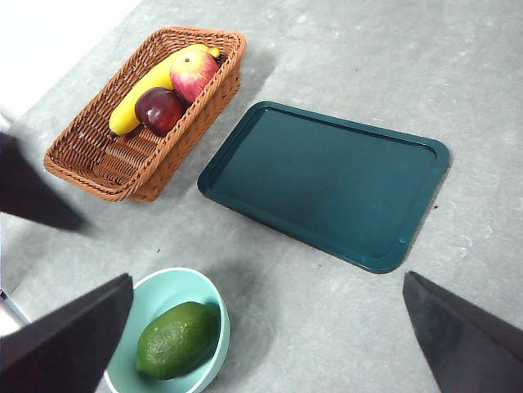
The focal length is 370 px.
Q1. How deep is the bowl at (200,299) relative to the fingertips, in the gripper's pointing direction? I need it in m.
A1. 0.210m

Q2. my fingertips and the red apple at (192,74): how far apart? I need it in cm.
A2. 42.6cm

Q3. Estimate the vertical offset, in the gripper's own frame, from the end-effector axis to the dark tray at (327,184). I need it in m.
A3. 0.066m down

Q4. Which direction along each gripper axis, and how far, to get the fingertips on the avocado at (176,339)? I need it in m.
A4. 0.083m to the left, 0.168m down, 0.158m forward

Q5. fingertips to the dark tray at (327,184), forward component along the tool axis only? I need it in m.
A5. 0.287m

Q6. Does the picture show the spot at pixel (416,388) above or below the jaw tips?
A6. Below

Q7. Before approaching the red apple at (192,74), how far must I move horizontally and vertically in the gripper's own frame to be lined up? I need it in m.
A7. 0.100m to the left, 0.045m up

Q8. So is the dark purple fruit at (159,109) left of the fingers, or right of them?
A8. Left

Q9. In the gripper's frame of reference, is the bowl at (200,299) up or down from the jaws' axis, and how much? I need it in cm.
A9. 16.3cm down

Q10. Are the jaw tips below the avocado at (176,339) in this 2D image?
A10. No

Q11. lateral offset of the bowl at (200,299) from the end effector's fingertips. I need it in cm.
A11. 6.9cm to the left

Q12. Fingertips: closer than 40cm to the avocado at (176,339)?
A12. Yes

